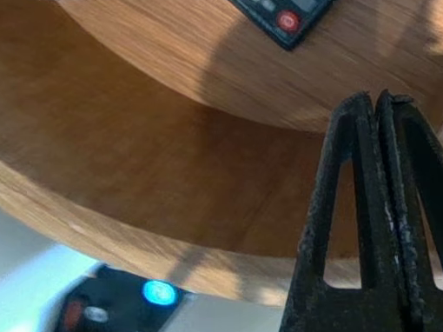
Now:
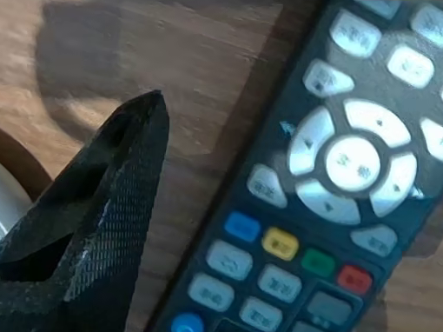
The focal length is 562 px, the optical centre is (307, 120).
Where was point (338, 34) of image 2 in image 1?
out of view
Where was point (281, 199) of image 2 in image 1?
out of view
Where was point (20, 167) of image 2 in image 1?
out of view
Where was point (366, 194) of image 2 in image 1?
out of view
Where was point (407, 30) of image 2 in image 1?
out of view
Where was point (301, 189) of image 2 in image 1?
out of view
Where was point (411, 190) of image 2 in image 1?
out of view
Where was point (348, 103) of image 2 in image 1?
out of view
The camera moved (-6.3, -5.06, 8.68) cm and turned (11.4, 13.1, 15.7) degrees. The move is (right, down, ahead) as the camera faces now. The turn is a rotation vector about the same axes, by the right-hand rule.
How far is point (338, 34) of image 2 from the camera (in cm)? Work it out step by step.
Match in image 1: out of view, so can't triangulate
Depth ≈ 12.3 cm
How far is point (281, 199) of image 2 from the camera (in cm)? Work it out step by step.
Match in image 1: out of view, so can't triangulate
Depth ≈ 13.3 cm
